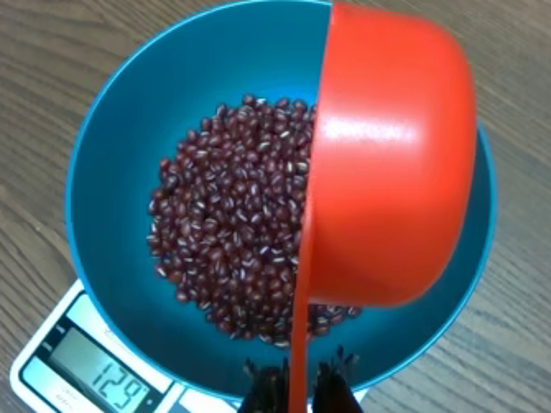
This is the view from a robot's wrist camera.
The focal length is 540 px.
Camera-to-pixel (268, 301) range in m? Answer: Roughly 0.245 m from the viewpoint.
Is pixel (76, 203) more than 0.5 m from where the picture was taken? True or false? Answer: false
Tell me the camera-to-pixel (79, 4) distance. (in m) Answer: It's 0.357 m away.
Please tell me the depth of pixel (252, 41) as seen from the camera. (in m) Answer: Looks like 0.250 m.
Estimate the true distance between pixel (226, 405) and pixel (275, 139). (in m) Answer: approx 0.132 m
